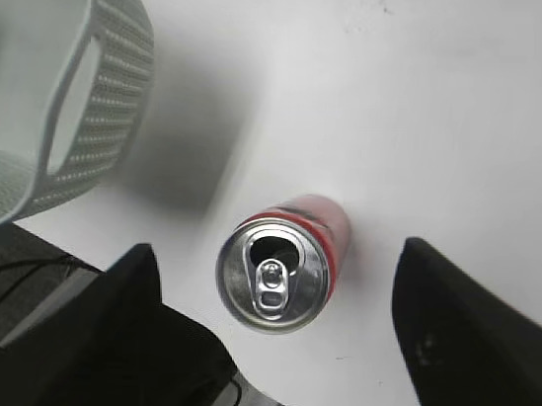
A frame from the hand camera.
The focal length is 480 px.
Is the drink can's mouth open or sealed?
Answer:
It is open.
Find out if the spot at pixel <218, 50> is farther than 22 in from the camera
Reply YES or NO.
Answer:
NO
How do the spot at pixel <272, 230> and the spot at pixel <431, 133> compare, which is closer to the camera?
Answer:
the spot at pixel <272, 230>
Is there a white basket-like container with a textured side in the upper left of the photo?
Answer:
Yes, there is.
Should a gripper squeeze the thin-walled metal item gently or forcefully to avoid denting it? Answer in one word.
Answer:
Gently
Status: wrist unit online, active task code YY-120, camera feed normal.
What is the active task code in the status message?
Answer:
The active task code is YY-120.
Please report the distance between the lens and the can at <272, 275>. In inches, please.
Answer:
9.2 in
